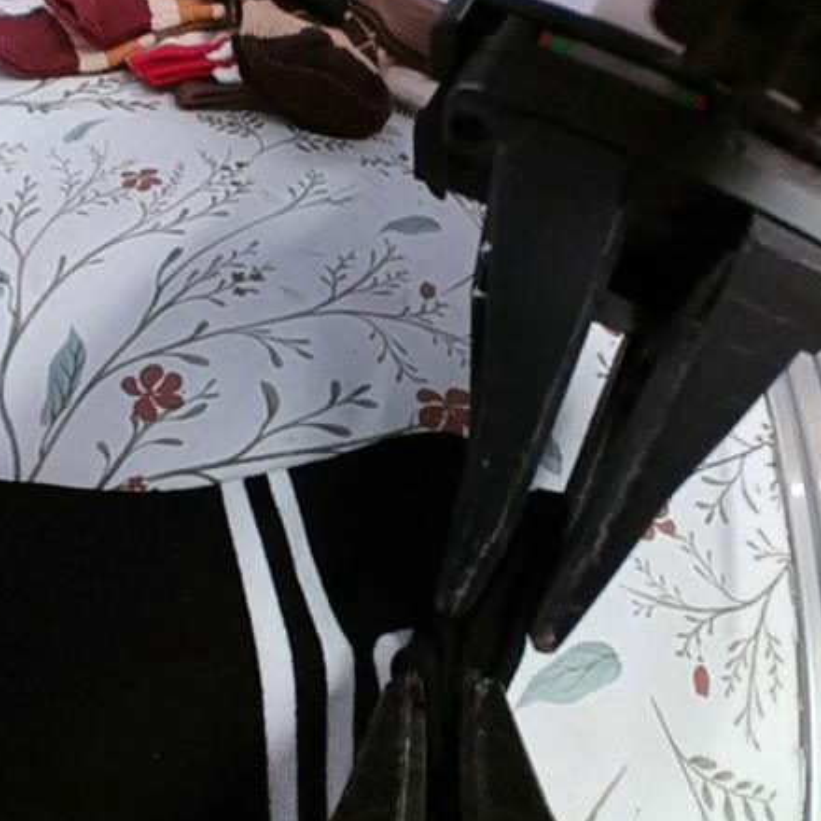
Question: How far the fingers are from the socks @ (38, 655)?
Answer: Roughly 0.067 m.

